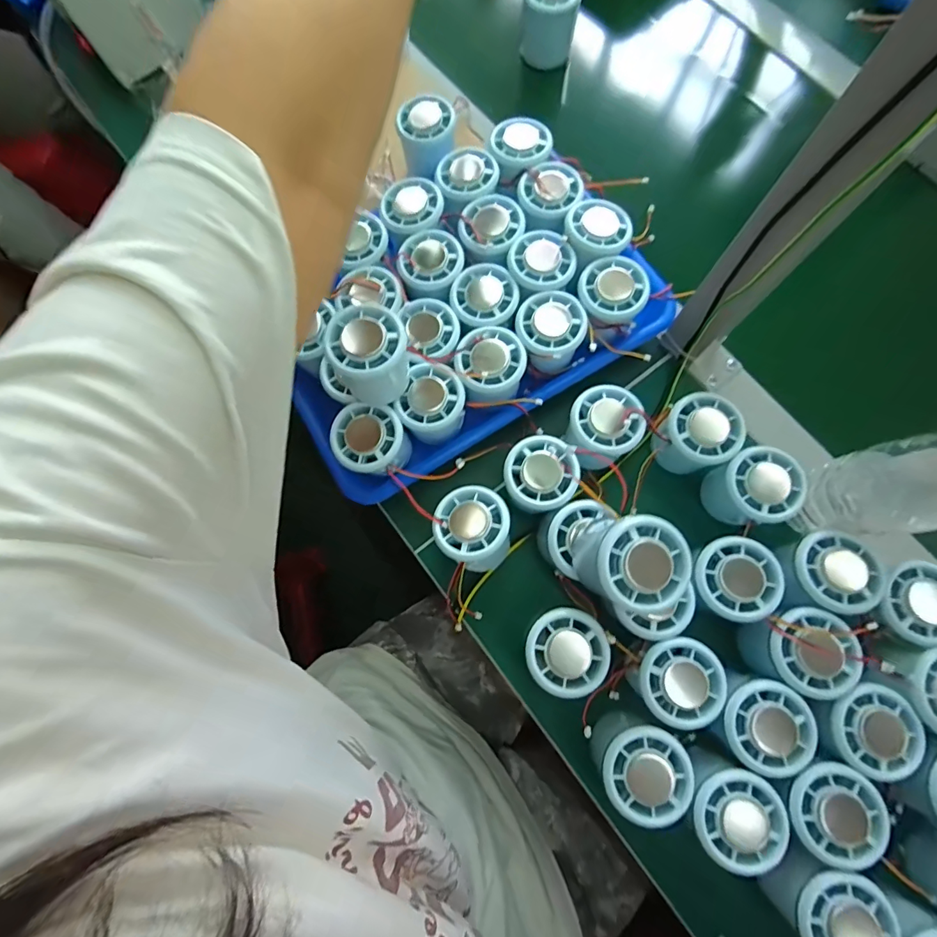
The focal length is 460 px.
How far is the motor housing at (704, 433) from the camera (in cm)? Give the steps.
Opposite edges: (652, 437), (746, 436)
Physical size ≈ 7.8 cm
Apparent size = sqrt((746 - 652)^2 + (437 - 436)^2) = 94 px
Depth = focal length * physical size / apparent size = 460 * 7.8 / 94 = 38.2 cm
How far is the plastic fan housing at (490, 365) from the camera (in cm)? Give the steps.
Opposite edges: (490, 326), (490, 405)
Physical size ≈ 6.6 cm
Apparent size = 405 - 326 = 79 px
Depth = focal length * physical size / apparent size = 460 * 6.6 / 79 = 38.4 cm
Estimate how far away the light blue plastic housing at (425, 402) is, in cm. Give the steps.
Opposite edges: (428, 362), (428, 444)
Physical size ≈ 6.8 cm
Apparent size = 444 - 362 = 82 px
Depth = focal length * physical size / apparent size = 460 * 6.8 / 82 = 38.1 cm
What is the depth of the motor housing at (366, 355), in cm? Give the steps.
Opposite edges: (369, 304), (369, 405)
Physical size ≈ 7.5 cm
Apparent size = 405 - 304 = 101 px
Depth = focal length * physical size / apparent size = 460 * 7.5 / 101 = 34.2 cm
